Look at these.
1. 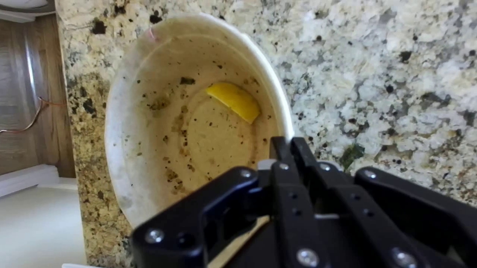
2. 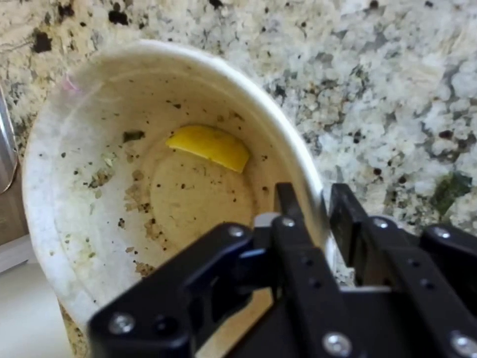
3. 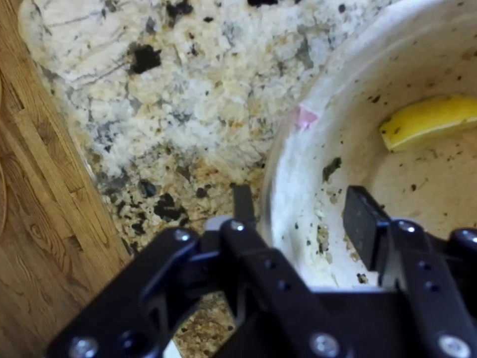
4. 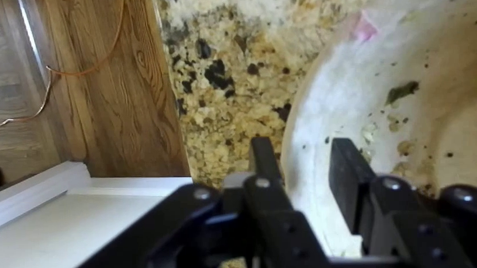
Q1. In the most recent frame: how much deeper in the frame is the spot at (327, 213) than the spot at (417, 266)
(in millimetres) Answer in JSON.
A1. {"answer_mm": 101}

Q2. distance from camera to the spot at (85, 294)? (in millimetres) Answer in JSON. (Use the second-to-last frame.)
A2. {"answer_mm": 1352}

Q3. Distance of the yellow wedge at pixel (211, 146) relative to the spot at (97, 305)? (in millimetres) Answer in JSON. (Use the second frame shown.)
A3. {"answer_mm": 120}

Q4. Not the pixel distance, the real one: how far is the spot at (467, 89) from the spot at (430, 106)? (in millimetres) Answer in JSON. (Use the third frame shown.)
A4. {"answer_mm": 20}

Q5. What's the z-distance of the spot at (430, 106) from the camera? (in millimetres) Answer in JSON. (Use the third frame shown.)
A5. {"answer_mm": 199}

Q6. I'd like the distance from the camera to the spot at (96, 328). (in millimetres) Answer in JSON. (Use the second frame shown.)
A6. {"answer_mm": 80}

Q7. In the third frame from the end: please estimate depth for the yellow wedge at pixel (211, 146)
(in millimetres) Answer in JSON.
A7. {"answer_mm": 227}

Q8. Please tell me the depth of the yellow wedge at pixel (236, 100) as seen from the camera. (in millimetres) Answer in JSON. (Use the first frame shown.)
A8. {"answer_mm": 255}

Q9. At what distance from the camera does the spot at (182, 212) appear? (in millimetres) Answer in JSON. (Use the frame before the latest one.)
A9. {"answer_mm": 242}

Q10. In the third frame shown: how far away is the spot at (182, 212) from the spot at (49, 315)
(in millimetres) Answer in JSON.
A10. {"answer_mm": 1428}

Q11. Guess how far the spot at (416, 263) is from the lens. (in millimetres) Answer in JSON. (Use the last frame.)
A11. {"answer_mm": 88}

